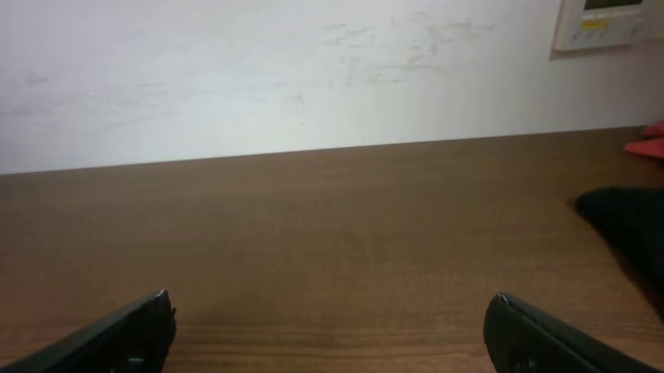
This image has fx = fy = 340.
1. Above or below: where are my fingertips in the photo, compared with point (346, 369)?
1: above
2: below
1
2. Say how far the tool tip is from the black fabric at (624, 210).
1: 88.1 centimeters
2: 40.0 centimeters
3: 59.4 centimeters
2
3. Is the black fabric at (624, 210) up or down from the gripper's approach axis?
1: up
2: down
2
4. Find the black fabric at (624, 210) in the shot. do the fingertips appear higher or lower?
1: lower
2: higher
1
